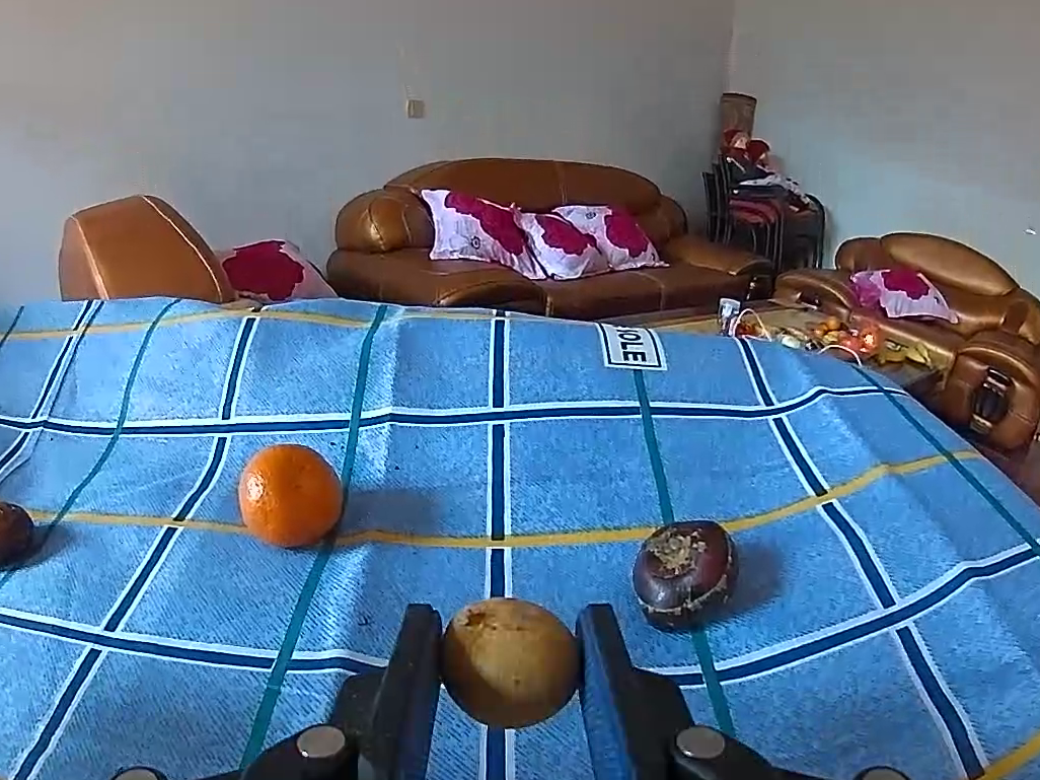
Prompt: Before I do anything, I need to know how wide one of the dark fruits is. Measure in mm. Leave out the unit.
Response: 41

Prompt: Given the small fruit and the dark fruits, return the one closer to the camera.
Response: small fruit

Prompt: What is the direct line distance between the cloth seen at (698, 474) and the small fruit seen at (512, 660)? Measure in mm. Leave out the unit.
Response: 216

